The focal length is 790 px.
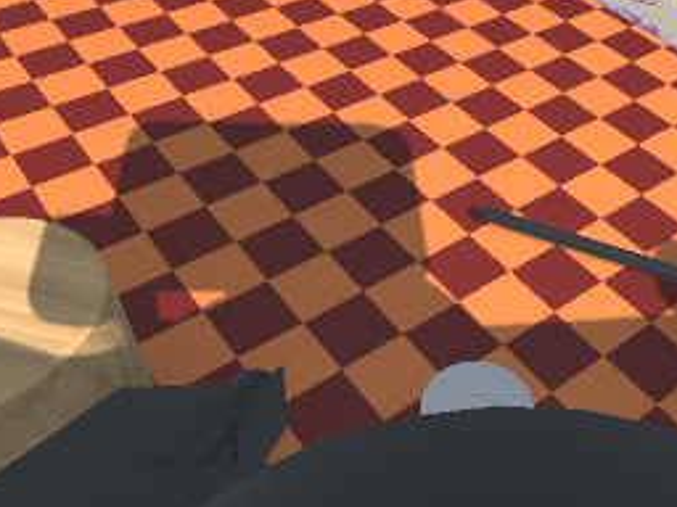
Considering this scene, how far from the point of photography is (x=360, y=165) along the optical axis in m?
0.230

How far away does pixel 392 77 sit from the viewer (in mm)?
261

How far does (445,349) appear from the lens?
18.2 centimetres

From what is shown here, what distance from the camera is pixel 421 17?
28.7 cm

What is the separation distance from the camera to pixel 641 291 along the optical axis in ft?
0.619

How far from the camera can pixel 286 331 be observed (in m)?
0.190

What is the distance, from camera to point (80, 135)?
24.7cm

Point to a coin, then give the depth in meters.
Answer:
[474,389], 0.171 meters

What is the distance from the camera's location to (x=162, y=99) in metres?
0.258
